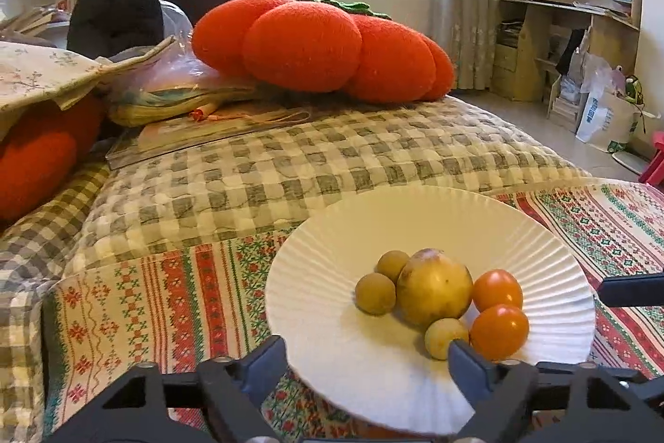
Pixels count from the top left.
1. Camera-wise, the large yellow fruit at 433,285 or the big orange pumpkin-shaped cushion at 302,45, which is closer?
The large yellow fruit
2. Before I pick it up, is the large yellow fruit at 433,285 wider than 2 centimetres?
Yes
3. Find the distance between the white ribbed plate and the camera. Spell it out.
Nineteen centimetres
